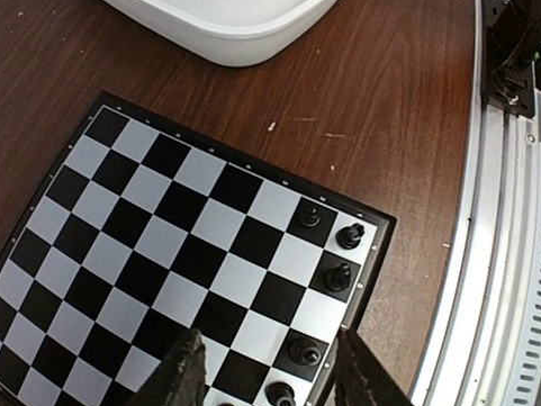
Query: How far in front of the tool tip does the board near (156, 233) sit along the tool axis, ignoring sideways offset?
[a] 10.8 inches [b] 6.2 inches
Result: b
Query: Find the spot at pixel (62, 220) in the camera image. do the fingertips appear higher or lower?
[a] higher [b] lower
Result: b
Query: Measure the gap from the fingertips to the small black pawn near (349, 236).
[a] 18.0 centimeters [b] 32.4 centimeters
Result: a
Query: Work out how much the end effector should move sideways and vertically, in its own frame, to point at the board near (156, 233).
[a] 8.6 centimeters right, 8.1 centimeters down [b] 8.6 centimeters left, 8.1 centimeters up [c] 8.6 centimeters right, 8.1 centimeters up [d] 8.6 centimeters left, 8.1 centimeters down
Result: d
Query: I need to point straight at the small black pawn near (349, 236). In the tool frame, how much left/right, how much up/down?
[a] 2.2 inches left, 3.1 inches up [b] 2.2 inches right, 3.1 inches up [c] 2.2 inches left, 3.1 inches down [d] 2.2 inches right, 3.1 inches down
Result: d
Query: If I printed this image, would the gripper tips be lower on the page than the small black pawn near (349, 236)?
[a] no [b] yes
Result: b
